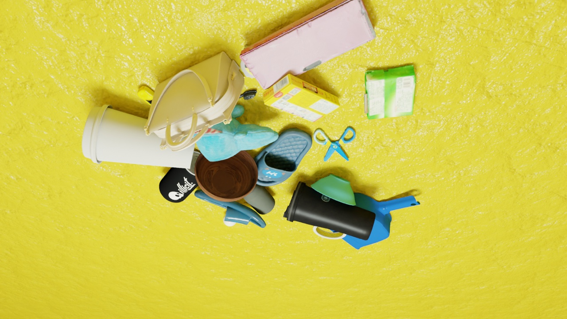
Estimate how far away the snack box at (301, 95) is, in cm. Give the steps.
Opposite edges: (269, 87), (334, 110)
Real span ≈ 13.5 cm
Span in pixels = √((334 - 269)² + (110 - 87)²) = 69 px
Focal length ≈ 410 px
Depth = focal length × real span / span in pixels = 410 × 13.5 / 69 = 80.2 cm
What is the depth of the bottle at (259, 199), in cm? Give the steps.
Opposite edges: (251, 191), (271, 210)
Real span ≈ 7.3 cm
Span in pixels = √((271 - 251)² + (210 - 191)²) = 28 px
Depth = focal length × real span / span in pixels = 410 × 7.3 / 28 = 106.9 cm
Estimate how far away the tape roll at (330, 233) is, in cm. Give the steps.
Opposite edges: (312, 228), (345, 236)
Real span ≈ 9.4 cm
Span in pixels = √((345 - 312)² + (236 - 228)²) = 34 px
Depth = focal length × real span / span in pixels = 410 × 9.4 / 34 = 113.4 cm
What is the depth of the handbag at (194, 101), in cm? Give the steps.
Opposite edges: (145, 132), (242, 74)
Real span ≈ 21.4 cm
Span in pixels = √((242 - 145)² + (132 - 74)²) = 113 px
Depth = focal length × real span / span in pixels = 410 × 21.4 / 113 = 77.6 cm
